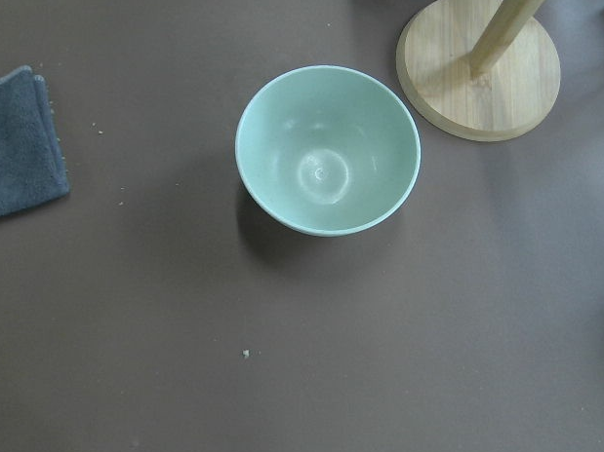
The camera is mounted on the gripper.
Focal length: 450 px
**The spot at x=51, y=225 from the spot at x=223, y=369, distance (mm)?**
About 179 millimeters

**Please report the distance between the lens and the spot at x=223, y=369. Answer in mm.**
About 335 millimeters

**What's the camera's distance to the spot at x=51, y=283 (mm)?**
About 346 millimeters

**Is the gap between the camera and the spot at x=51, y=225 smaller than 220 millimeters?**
Nope

